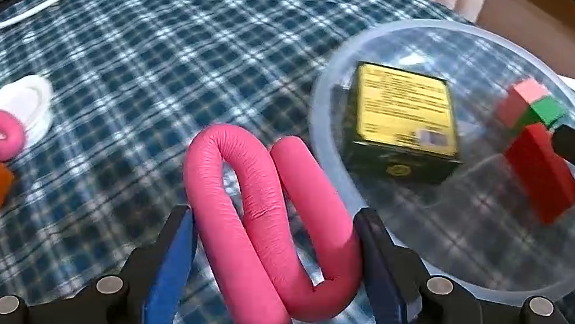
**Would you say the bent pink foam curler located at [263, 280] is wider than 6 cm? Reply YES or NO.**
NO

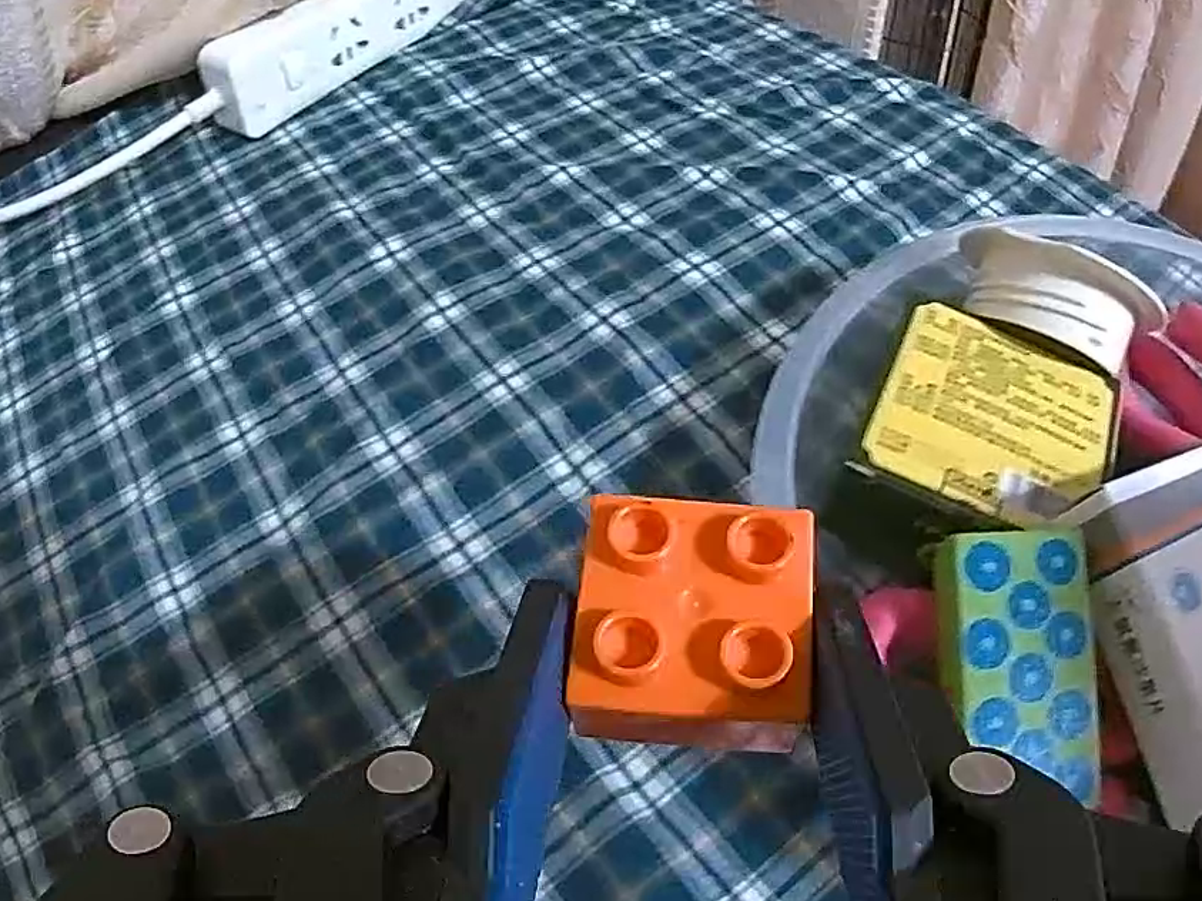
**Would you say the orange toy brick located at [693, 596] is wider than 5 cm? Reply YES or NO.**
NO

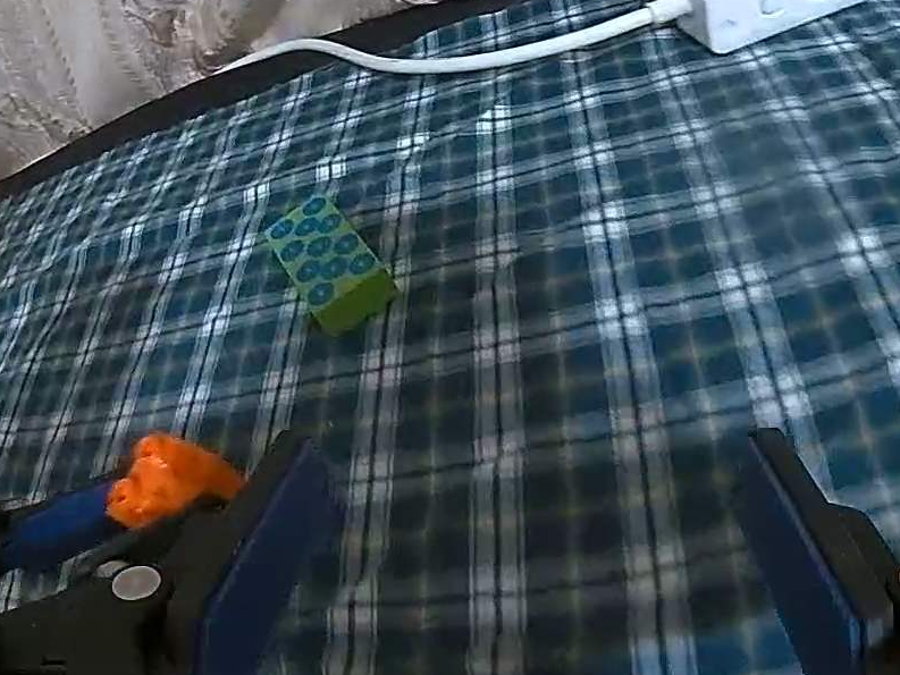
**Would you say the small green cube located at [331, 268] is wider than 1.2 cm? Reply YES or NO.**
YES

